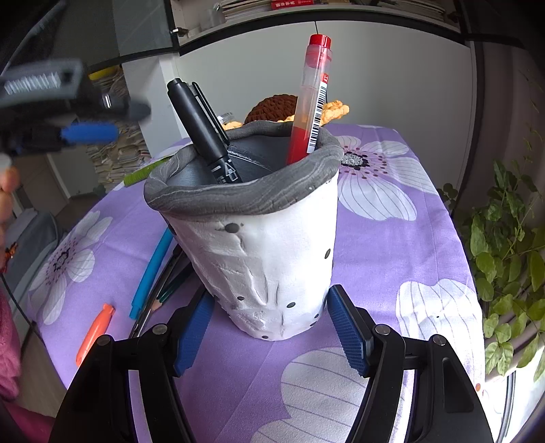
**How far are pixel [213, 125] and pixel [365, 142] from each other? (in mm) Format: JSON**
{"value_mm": 306}

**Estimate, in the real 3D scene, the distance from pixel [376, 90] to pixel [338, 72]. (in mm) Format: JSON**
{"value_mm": 125}

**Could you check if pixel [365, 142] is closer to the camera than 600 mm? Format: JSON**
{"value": true}

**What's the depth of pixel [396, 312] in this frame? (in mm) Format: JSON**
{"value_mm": 107}

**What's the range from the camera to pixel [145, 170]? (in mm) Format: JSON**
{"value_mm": 340}

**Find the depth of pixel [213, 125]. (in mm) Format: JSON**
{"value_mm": 82}

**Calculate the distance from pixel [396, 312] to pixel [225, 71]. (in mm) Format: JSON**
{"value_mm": 767}

